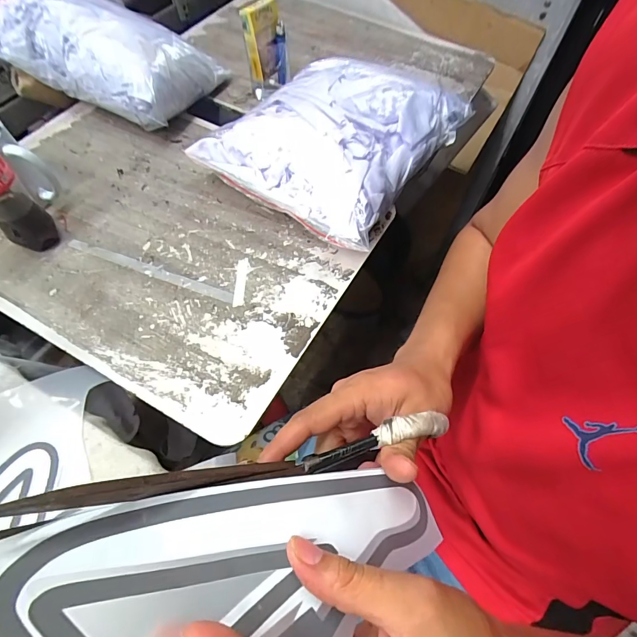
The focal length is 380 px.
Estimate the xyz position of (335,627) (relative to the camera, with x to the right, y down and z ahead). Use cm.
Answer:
(0.8, 13.9, 16.5)

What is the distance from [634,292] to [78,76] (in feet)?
2.337

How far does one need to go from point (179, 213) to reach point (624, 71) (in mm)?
489

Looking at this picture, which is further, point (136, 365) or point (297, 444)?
point (136, 365)

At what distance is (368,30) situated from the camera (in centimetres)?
81.1

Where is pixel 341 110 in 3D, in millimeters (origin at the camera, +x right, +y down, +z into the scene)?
(32, -280, 532)

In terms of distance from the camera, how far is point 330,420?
23.7 cm

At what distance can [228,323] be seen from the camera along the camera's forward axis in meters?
0.456

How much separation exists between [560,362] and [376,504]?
0.551ft

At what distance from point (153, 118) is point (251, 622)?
623 mm

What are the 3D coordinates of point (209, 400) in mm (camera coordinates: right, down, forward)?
(-115, 88, 410)

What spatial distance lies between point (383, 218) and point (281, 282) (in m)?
0.172

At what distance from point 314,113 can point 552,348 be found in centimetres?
42.8

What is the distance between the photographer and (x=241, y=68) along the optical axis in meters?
0.711

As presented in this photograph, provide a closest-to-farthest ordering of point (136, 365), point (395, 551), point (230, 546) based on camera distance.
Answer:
point (230, 546) → point (395, 551) → point (136, 365)

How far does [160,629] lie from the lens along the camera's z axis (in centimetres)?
13.7

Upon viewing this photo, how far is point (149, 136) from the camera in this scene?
618 millimetres

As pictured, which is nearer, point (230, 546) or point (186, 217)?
point (230, 546)

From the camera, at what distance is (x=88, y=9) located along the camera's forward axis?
0.574 meters

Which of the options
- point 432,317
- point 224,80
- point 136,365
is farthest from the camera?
point 224,80

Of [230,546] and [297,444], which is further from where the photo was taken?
[297,444]

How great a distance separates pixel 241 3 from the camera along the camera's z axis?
0.829m

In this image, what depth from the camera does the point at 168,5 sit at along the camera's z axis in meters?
0.803
